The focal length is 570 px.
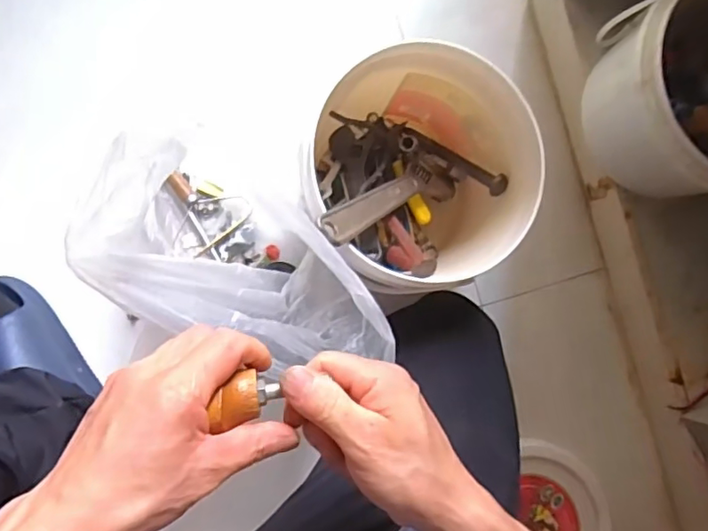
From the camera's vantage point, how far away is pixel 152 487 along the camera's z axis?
0.925 feet

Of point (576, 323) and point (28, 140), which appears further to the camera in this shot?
point (576, 323)

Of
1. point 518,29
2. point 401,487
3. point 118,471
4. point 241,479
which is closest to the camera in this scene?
point 118,471

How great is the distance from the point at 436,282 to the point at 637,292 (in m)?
0.326

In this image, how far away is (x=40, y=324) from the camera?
0.619 metres

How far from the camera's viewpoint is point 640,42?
57.4cm

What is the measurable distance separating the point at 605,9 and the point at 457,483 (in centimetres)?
58.1

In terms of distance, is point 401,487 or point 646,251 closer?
point 401,487

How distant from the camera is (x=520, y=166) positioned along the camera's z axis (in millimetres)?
574

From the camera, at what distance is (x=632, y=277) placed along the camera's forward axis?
715 millimetres

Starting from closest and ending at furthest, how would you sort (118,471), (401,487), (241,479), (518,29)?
(118,471), (401,487), (241,479), (518,29)

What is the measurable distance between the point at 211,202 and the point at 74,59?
0.237 metres

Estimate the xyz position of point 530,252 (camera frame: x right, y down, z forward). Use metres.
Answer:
(0.232, -0.017, 0.745)

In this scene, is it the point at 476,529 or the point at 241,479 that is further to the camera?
the point at 241,479

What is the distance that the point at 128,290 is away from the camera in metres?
0.348

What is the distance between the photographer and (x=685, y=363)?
2.280 ft

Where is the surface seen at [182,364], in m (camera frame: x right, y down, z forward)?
(-0.092, 0.053, 0.304)

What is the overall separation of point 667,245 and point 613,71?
227mm

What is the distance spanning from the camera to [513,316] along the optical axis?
0.758 meters

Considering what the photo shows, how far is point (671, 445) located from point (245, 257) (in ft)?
1.937

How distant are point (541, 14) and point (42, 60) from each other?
617mm

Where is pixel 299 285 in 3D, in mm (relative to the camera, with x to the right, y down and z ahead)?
(-57, 21, 597)

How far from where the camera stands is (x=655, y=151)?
0.575 metres
